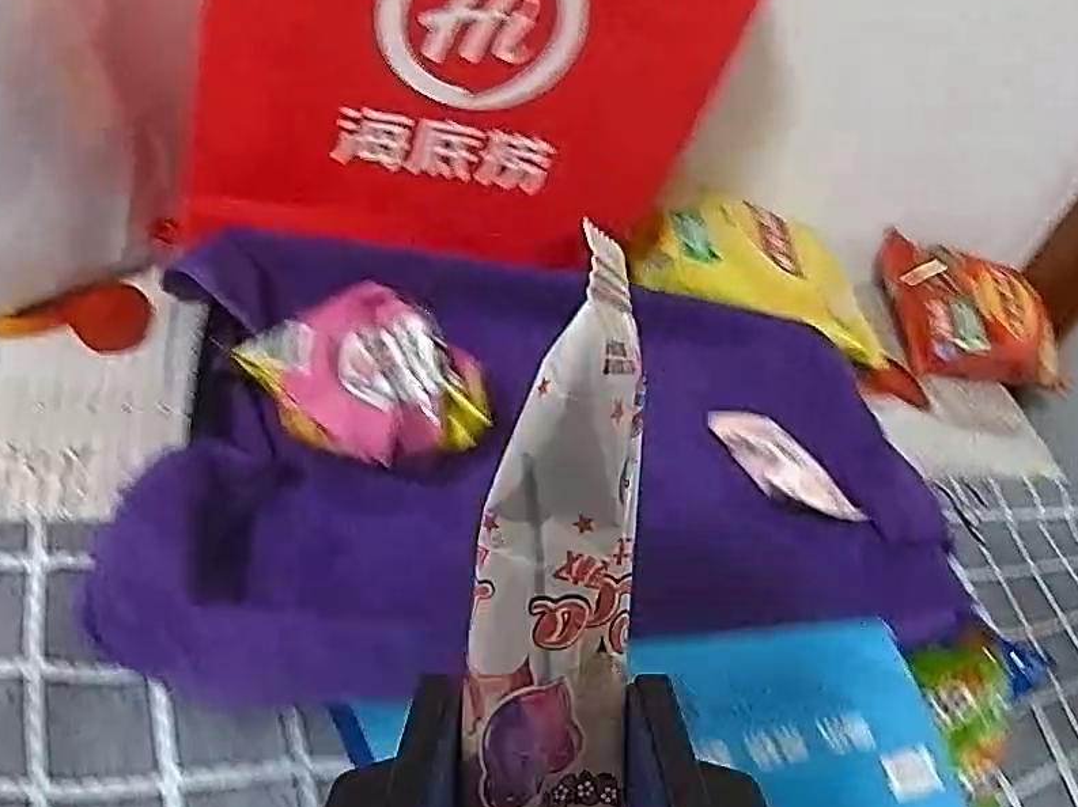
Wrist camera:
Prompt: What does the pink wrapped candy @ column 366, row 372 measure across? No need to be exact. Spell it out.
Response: Seven centimetres.

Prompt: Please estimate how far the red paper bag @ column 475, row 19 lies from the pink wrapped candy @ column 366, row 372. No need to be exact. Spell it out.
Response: Sixteen centimetres.

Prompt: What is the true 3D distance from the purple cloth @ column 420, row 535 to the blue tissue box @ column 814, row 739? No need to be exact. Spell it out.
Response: Sixteen centimetres.

